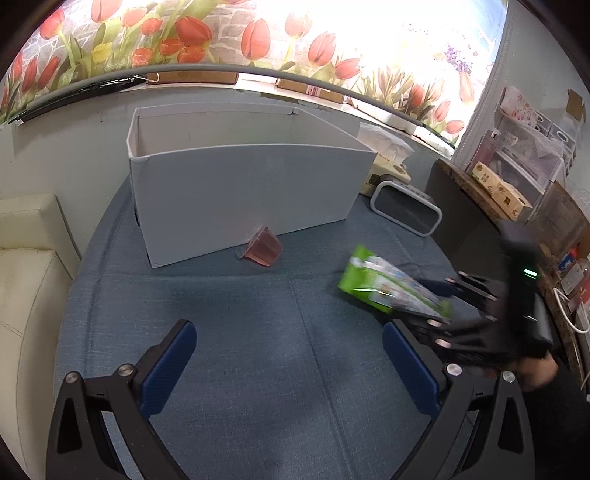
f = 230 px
What distance is pixel column 209, row 414 from the camera at? Answer in meters.
0.130m.
What distance is pixel column 345, row 305 from the camera at? Answer in meters.
0.236m.
What distance is pixel column 293, row 235 from the camera at? Answer in meters.
0.288m.
What distance is pixel column 163, row 114 from the camera at? Answer in meters.
0.246m.
What distance is pixel column 277, row 86 from the camera at? Answer in meters.
0.532m.
What distance is pixel column 369, row 436 from the camera at? Answer in meters.
0.143m.
Estimate depth: pixel column 323, row 82. Answer in meters.
0.400m.
